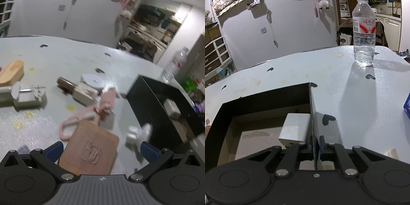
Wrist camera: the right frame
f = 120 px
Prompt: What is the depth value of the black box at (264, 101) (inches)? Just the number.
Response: 8.0

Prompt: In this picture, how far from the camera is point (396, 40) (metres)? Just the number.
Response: 1.196

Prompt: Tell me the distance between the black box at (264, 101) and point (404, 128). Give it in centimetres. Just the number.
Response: 25.8

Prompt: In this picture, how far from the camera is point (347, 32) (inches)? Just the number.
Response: 32.9

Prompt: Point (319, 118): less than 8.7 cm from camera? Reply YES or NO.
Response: NO

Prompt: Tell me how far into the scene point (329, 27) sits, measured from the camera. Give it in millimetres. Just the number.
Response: 889

